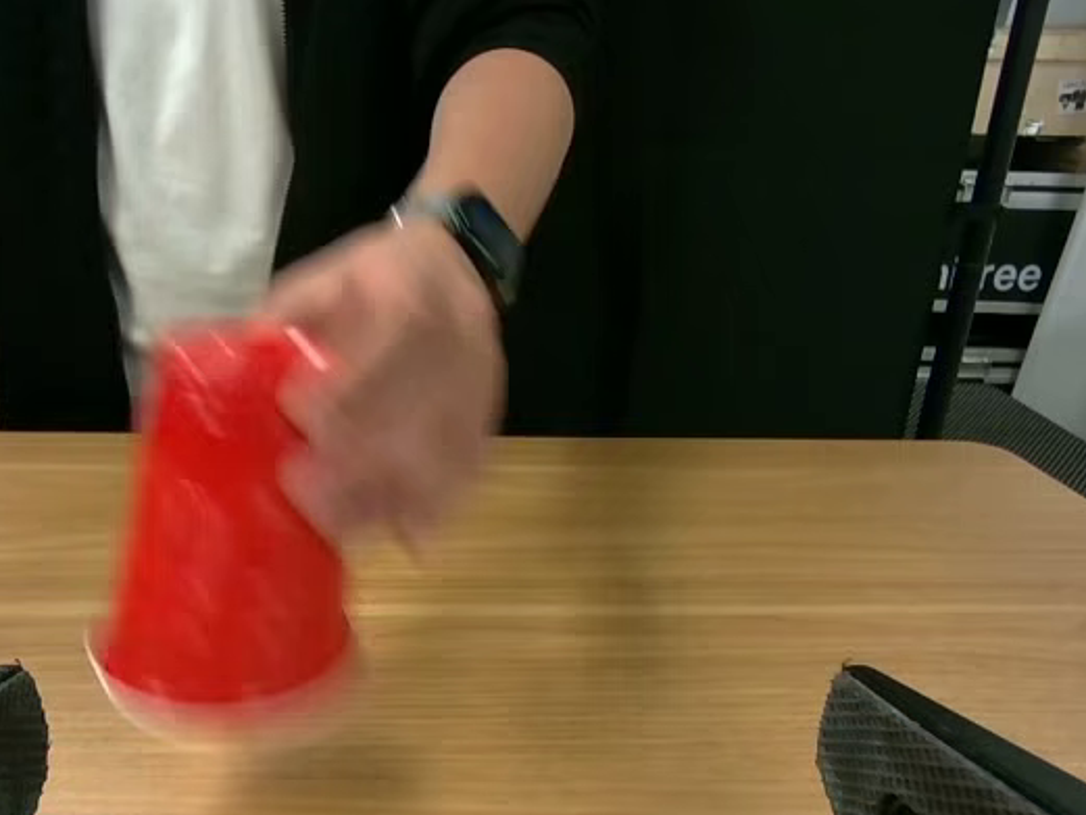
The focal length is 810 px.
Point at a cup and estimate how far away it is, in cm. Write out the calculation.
Location: (226, 636)
Edge pixels: (188, 333), (230, 735)
Size in the image = √((230 - 188)² + (735 - 333)²) = 404 px
True size ≈ 12.7 cm
Distance = focal length × true size / size in the image = 810 × 12.7 / 404 = 25.5 cm
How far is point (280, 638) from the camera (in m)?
0.254
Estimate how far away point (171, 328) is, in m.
0.655
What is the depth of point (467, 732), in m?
0.350
